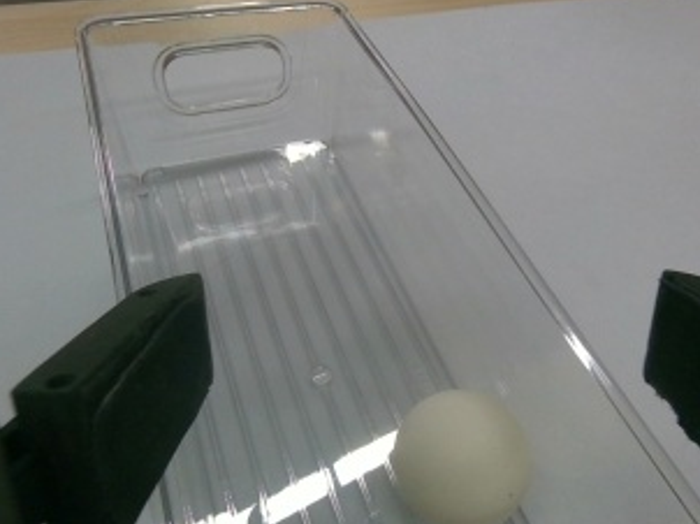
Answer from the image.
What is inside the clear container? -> A round, off-white ball
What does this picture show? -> A robot gripper's two dark fingers are above a clear plastic bin with a ridged bottom and a handle opening, which holds a pale ball and sits on a light grey surface.
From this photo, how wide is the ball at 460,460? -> 39 mm.
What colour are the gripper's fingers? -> Black
